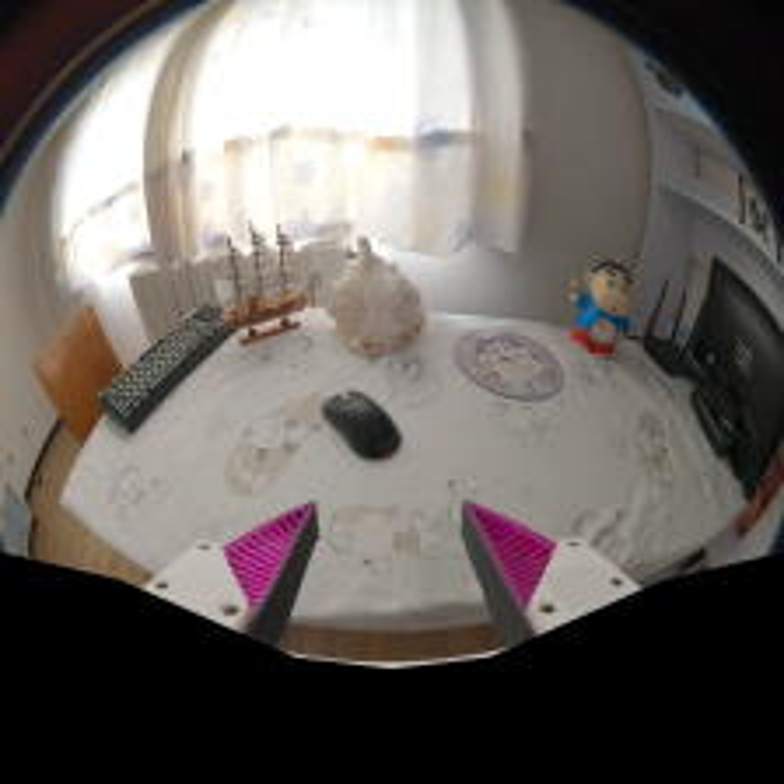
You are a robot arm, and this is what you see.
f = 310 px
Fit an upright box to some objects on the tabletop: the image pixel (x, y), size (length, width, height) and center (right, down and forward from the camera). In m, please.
1. black computer mouse: [355, 414], [0.115, 0.059, 0.026], [-0.041, 0.044, 0.406] m

